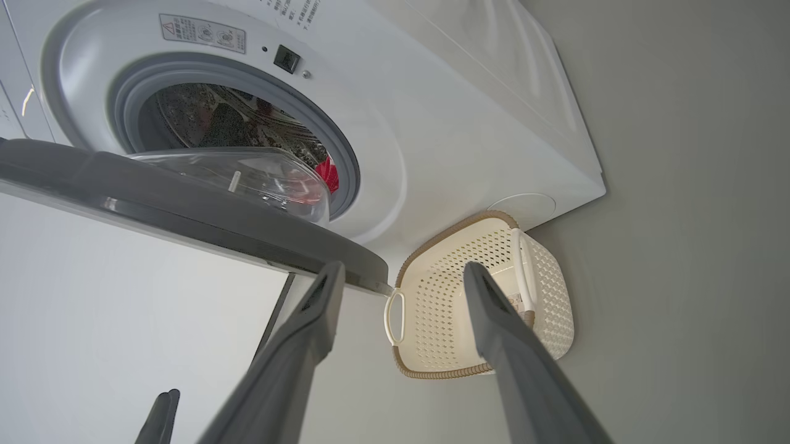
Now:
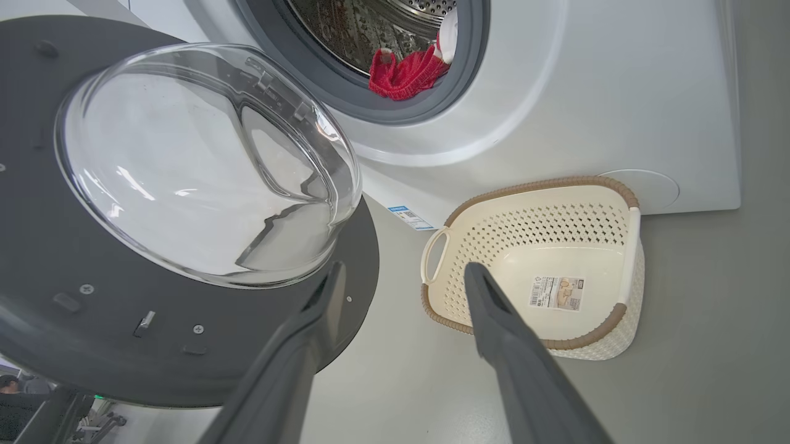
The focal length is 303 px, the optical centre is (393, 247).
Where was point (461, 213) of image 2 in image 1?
[405, 273]
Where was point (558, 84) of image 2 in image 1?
[414, 164]
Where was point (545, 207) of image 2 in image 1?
[466, 244]
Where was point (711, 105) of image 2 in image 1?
[525, 140]
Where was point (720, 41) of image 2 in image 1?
[498, 104]
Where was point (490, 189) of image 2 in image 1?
[420, 244]
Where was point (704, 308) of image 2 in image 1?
[617, 283]
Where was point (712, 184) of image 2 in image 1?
[571, 186]
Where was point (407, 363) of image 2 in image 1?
[413, 426]
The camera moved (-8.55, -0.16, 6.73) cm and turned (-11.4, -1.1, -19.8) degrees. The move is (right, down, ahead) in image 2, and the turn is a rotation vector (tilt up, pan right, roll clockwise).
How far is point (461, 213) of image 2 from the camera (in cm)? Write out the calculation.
Same point in image 1: (405, 273)
Lens distortion: small
Corrected for the turn = (405, 273) rotated by (11.4, 1.1, 19.8) degrees = (412, 217)
Disparity in x = 412 - 461 = -49 px
Pixels from centre = 412 - 393 = 19 px
Depth = (focal length * move right - pixels from centre * move ahead) / disparity = (303 * (-8.55) - 19 * 6.73) / (-49) = (-2590.65 - 127.87) / (-49) = -2718.52 / (-49) = 55.5 cm
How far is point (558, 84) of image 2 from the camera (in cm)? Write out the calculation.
Same point in image 1: (414, 164)
Lens distortion: small
Corrected for the turn = (414, 164) rotated by (11.4, 1.1, 19.8) degrees = (461, 110)
Disparity in x = 461 - 558 = -97 px
Pixels from centre = 461 - 393 = 68 px
Depth = (focal length * move right - pixels from centre * move ahead) / disparity = (303 * (-8.55) - 68 * 6.73) / (-97) = (-2590.65 - 457.64) / (-97) = -3048.29 / (-97) = 31.4 cm
